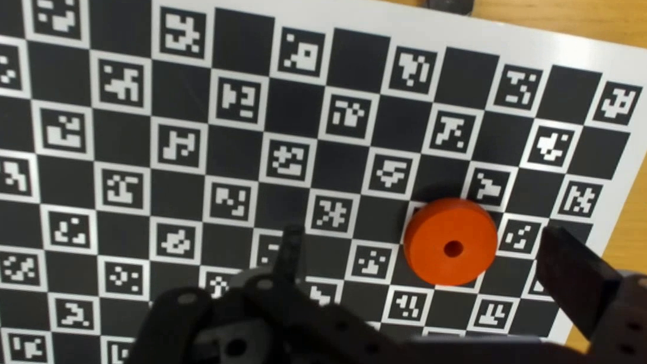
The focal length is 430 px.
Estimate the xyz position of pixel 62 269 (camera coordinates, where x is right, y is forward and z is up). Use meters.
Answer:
(-0.105, 0.180, -0.035)

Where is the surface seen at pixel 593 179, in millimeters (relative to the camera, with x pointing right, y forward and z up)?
(109, 171, 1)

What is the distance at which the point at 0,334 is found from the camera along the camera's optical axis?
19.0 cm

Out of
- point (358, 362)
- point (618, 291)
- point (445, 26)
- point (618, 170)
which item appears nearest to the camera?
point (358, 362)

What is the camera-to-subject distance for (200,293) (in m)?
0.111

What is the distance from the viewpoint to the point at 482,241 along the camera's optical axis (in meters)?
0.168

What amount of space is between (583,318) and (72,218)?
182mm

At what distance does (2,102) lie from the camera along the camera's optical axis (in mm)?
155

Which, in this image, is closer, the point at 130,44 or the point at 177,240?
the point at 130,44

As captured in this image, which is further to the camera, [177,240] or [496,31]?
[177,240]

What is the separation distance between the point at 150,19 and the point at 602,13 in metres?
0.170

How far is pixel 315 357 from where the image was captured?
0.089m

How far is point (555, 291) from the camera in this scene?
0.474 ft

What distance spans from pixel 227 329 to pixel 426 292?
105 millimetres

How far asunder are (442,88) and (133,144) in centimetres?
11.4

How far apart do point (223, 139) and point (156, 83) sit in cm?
2.9

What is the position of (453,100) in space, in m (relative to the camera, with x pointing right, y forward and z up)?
(0.048, 0.158, 0.030)

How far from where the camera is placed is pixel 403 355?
8.1cm

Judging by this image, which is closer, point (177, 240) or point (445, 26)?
point (445, 26)

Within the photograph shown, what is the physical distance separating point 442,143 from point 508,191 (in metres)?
0.035

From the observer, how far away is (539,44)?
152 mm

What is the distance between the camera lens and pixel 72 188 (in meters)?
0.167

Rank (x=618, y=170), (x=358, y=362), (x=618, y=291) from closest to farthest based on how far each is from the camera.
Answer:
(x=358, y=362)
(x=618, y=291)
(x=618, y=170)
